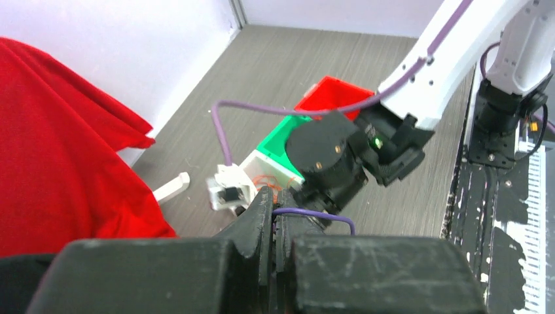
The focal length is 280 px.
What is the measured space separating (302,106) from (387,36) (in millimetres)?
384

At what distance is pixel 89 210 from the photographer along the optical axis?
540 mm

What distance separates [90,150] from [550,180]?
0.801 meters

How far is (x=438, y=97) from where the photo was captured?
27.8cm

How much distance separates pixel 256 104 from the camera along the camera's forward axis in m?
0.751

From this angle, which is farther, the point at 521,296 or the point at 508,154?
the point at 508,154

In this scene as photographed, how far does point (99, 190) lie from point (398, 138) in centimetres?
53.7

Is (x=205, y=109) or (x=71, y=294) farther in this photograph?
(x=205, y=109)

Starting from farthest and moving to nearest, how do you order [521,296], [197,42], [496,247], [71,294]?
[197,42], [496,247], [521,296], [71,294]

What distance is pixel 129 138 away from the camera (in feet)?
1.876

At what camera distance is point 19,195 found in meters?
0.419

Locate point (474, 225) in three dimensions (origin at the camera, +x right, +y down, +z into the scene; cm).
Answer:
(33.3, 11.2, 47.1)

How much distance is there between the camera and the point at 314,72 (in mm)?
770

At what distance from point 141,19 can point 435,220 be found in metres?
0.774

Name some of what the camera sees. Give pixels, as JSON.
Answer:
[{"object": "thin glossy purple wire", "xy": [314, 213]}]

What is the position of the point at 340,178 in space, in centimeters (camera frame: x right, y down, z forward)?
(6.1, 1.9, 27.4)

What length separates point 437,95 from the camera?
27.6cm

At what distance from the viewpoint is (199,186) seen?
64.4 centimetres
